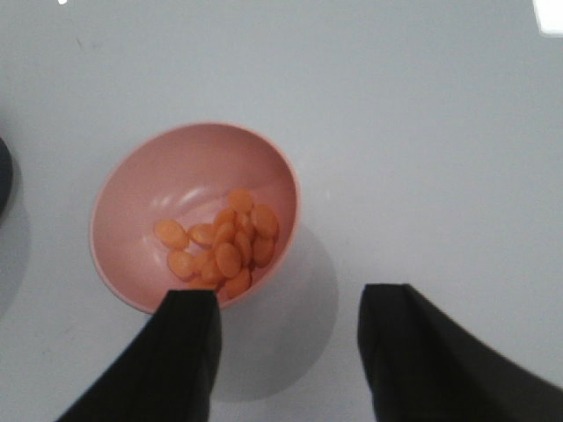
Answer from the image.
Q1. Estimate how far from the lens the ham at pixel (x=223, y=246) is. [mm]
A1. 303

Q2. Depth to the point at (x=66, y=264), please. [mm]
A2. 333

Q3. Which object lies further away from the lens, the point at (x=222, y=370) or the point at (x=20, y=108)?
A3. point at (x=20, y=108)

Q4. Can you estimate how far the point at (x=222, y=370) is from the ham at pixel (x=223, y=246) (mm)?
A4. 81

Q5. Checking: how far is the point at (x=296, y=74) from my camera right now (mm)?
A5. 384

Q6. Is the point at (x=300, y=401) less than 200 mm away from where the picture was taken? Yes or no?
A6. No

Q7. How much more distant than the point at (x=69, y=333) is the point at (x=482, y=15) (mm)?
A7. 79

